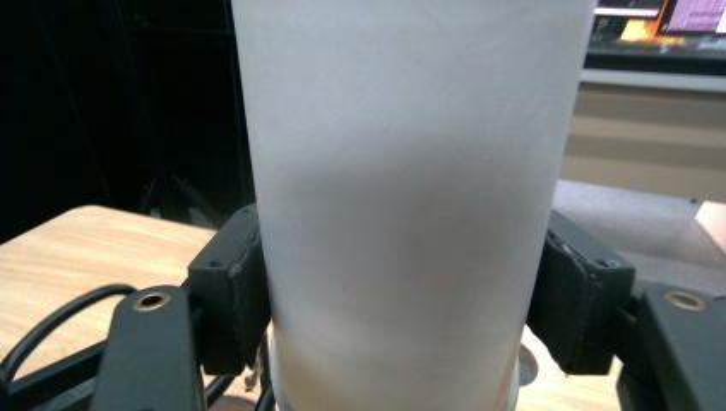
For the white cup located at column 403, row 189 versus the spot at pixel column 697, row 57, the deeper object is the spot at pixel column 697, row 57.
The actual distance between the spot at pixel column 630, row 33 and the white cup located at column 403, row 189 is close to 178.7cm.
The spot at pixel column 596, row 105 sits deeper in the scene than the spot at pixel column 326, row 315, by 114.5cm.
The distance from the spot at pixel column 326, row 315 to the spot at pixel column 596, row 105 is 142.6cm.
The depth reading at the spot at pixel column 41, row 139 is 102.1cm.
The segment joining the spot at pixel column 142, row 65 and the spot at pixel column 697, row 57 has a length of 144.5cm.
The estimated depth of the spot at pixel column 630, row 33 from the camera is 138.5cm.
